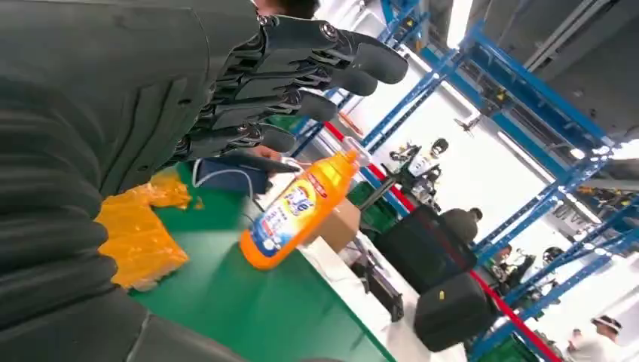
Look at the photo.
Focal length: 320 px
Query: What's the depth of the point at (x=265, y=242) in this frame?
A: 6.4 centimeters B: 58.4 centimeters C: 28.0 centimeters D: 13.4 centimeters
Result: B
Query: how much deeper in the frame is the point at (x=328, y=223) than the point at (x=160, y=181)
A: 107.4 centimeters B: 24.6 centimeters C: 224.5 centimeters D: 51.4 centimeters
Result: B
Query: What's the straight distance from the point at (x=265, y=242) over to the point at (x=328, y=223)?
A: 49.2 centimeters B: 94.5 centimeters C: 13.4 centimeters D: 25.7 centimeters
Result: D
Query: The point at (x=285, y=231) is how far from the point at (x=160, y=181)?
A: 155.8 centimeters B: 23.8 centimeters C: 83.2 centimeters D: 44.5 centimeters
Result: B
